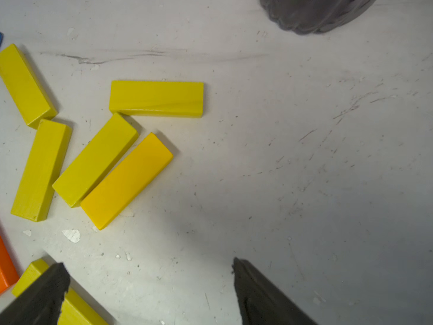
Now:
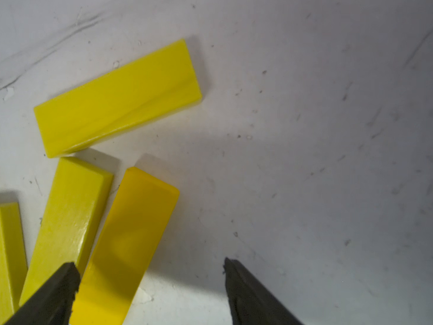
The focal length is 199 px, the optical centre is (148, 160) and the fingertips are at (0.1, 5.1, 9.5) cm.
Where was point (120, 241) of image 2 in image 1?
[126, 175]
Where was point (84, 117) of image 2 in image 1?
[138, 97]
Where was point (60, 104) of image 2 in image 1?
[128, 85]
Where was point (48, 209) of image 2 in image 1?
[93, 139]
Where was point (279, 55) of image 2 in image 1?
[246, 111]
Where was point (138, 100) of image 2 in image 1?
[170, 101]
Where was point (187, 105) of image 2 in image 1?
[193, 115]
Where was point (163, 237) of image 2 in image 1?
[152, 181]
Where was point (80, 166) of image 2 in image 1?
[126, 121]
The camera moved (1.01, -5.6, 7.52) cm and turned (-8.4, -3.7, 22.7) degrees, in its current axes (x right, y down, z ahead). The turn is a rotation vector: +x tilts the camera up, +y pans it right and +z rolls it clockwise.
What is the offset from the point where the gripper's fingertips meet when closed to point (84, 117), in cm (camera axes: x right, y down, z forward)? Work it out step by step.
Same point in image 1: (138, 97)
Lens distortion: small, but non-square pixels can throw off triangulation
Depth by eye ≈ 11.0 cm
Right of the camera ≈ -3.6 cm
Down from the camera ≈ -2.2 cm
Offset = (right, down, depth) - fingertips = (-3.6, -2.2, 11.0) - (0.1, 5.1, 9.5) = (-3.7, -7.3, 1.5) cm
Between the fingers? no
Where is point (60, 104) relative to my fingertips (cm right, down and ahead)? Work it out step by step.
Same point in image 1: (128, 85)
Lens distortion: small, but non-square pixels can throw off triangulation
Depth by eye ≈ 11.2 cm
Right of the camera ≈ -5.0 cm
Down from the camera ≈ -3.0 cm
Offset = (right, down, depth) - fingertips = (-5.0, -3.0, 11.2) - (0.1, 5.1, 9.5) = (-5.1, -8.1, 1.7) cm
Between the fingers? no
